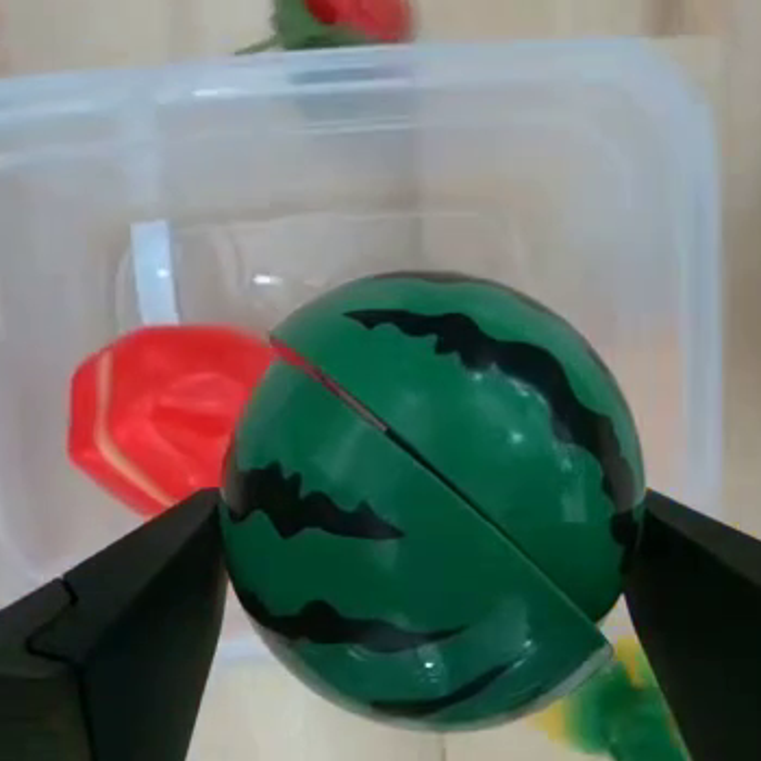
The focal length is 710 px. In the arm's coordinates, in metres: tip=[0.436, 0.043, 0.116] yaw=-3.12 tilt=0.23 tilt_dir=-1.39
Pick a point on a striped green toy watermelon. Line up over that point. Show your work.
Striped green toy watermelon: at (427, 522)
Going straight down, the gripper lands at: (437, 517)
Offset right in the image ≈ -0.003 m
Offset up in the image ≈ 0.009 m
Image right, in the arm's axes = (cos(yaw), sin(yaw)) = (cos(-3.12), sin(-3.12)) = (-1.000, -0.022)
Image up, in the arm's axes = (-sin(yaw), cos(yaw)) = (0.022, -1.000)
Move = offset right · image right + offset up · image up = -0.003 · (-1.000, -0.022) + 0.009 · (0.022, -1.000) = (0.003, -0.009) m
Target = tip + move = (0.436, 0.043) + (0.003, -0.009) = (0.439, 0.034) m
Length of the move = √(0.003² + (-0.009)²) = 0.009 m
Lined up before the move (within 0.02 m)? 0.009 < 0.02, so yes
